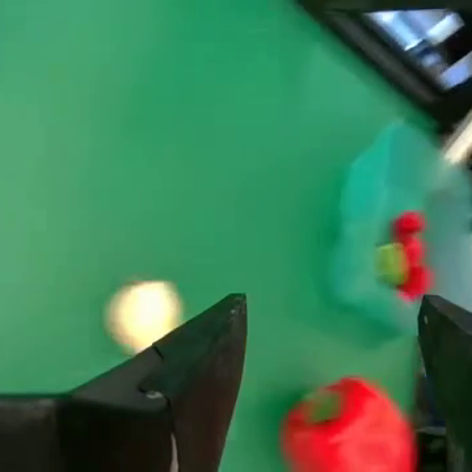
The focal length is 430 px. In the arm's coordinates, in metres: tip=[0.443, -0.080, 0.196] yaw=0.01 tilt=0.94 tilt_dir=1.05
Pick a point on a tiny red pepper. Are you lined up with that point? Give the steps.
Tiny red pepper: pixel (346, 434)
Going straight down, the gripper lands at: (115, 382)
Gap right in the picture ~ 0.137 m
Gap up in the picture ~ -0.030 m
Picture right, in the arm's axes = (cos(yaw), sin(yaw)) = (cos(0.01), sin(0.01)) = (1.000, 0.010)
Picture up, in the arm's axes = (-sin(yaw), cos(yaw)) = (-0.010, 1.000)
Move = gap right * picture right + gap up * picture up = 0.137 * (1.000, 0.010) + (-0.030) * (-0.010, 1.000) = (0.137, -0.029) m
Goal = tip + move = (0.443, -0.080) + (0.137, -0.029) = (0.580, -0.109) m
Length of the move = sqrt(0.137**2 + (-0.029)**2) = 0.140 m
Lined up (within 0.02 m)? 0.140 >= 0.02, so no
